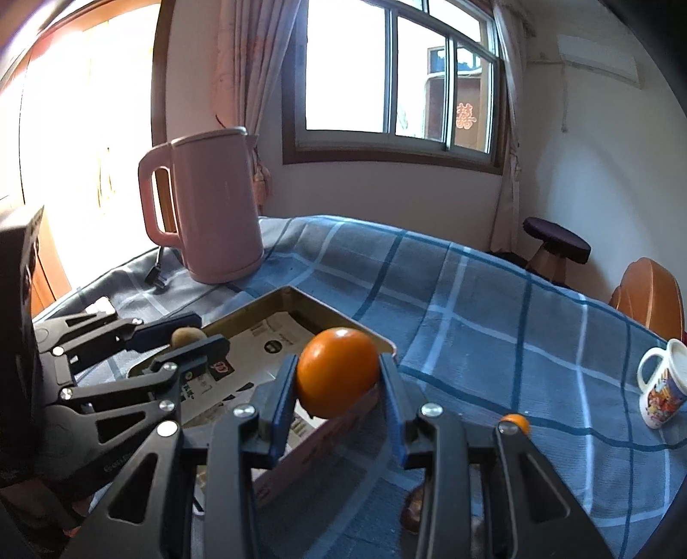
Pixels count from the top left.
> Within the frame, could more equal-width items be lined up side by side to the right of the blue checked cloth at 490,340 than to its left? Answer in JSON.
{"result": "no"}
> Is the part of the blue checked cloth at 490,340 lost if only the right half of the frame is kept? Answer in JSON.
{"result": "no"}
